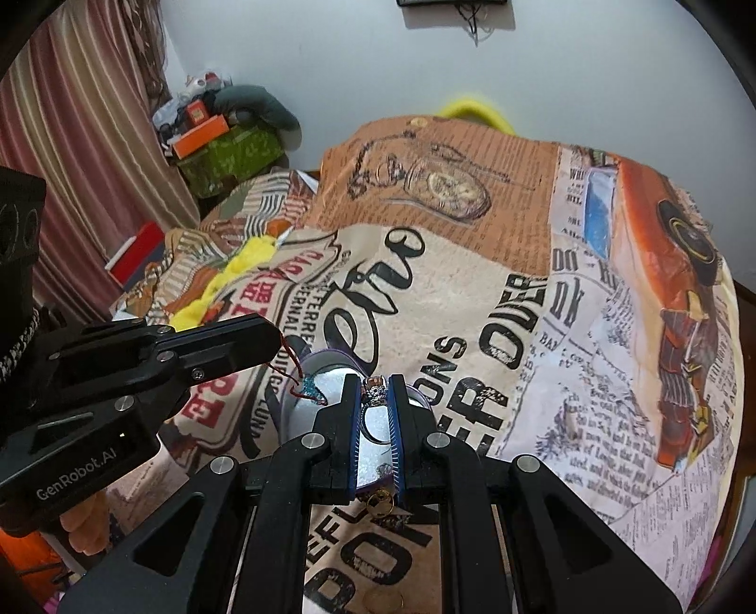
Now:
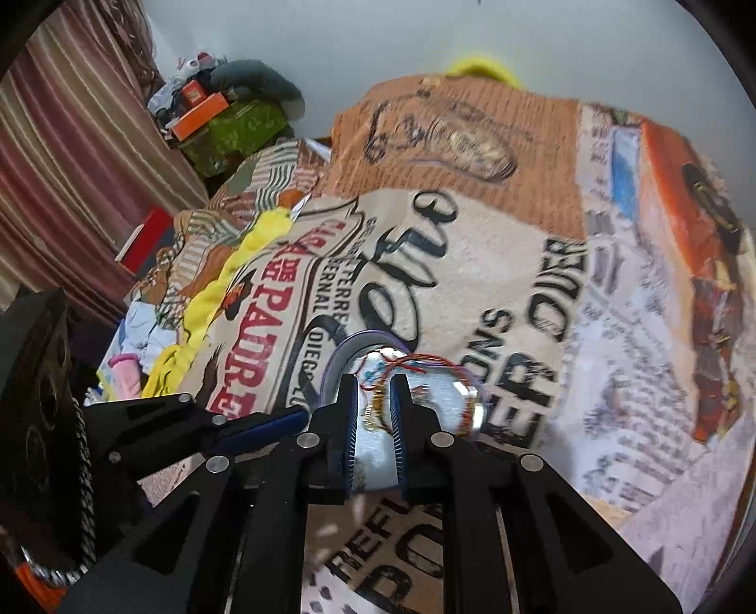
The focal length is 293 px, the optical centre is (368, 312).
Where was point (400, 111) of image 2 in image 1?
[385, 151]
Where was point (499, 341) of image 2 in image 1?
[451, 366]
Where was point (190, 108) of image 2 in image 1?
[192, 127]
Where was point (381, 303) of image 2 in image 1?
[343, 327]
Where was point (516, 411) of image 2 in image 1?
[466, 432]
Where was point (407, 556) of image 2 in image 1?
[352, 561]
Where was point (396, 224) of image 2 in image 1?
[367, 257]
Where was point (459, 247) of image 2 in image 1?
[422, 280]
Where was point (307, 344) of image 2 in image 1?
[276, 360]
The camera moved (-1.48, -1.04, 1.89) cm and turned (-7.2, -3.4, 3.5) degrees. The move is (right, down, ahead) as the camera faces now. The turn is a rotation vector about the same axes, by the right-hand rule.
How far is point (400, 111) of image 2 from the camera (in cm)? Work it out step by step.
Same point in image 1: (385, 151)
Lens distortion: too large to triangulate
Depth ~ 35.6 cm
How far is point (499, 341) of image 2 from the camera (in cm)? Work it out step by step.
Same point in image 1: (451, 366)
Lens distortion: too large to triangulate
Depth ~ 18.2 cm
